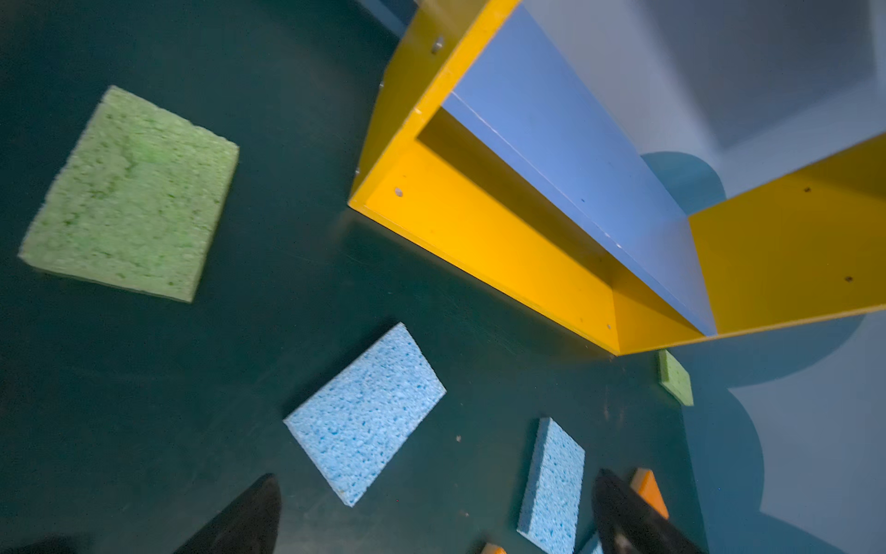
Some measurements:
**Question:** If the arms must not cross, with one working from the image's left and the other from its right, which object goes to the right arm, the green sponge at (x=124, y=224) or the orange sponge at (x=644, y=483)?
**Answer:** the orange sponge

**Question:** To help a person at the camera spot the green sponge at (x=124, y=224), should I tell them it's left or right of the orange sponge at (x=644, y=483)?
**Answer:** left

**Question:** If a horizontal line sweeps down the photo from its top edge, which would it touch first, the blue sponge at (x=355, y=422) or the green sponge at (x=124, y=224)?
**Answer:** the green sponge

**Question:** If this image loads line by line from the bottom up, which of the orange sponge at (x=644, y=483) or the green sponge at (x=124, y=224) appears on screen first?
**Answer:** the orange sponge

